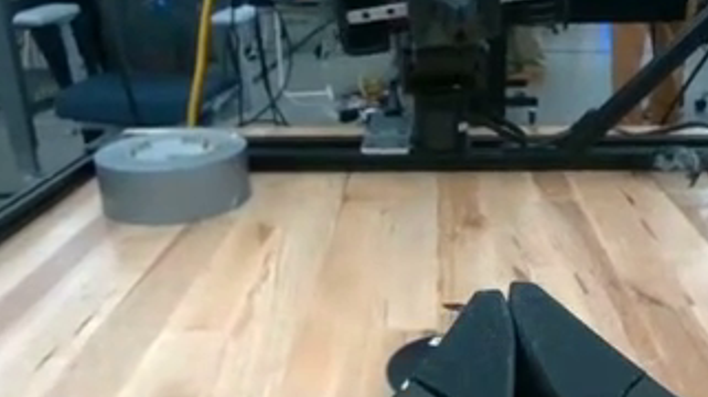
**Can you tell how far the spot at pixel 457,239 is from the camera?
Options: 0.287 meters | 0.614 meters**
0.614 meters

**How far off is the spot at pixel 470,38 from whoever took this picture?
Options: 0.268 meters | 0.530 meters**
0.530 meters

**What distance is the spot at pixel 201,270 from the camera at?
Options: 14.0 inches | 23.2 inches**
23.2 inches

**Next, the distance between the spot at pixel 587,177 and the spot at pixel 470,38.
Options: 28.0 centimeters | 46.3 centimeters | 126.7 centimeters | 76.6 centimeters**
28.0 centimeters

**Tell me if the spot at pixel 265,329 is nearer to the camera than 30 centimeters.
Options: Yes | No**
No

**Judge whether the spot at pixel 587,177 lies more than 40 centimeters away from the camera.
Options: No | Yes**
Yes

